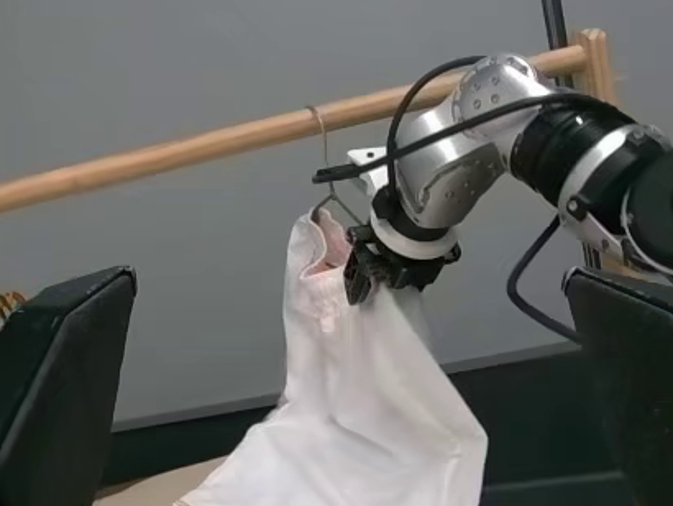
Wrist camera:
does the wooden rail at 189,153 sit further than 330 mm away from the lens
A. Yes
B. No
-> A.
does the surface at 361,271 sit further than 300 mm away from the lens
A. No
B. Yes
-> B.
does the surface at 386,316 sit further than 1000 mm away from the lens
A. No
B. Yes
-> A.
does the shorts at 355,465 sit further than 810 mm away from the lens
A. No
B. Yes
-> A.
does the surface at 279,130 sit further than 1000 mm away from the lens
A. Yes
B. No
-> B.
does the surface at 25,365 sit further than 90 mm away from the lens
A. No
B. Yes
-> A.
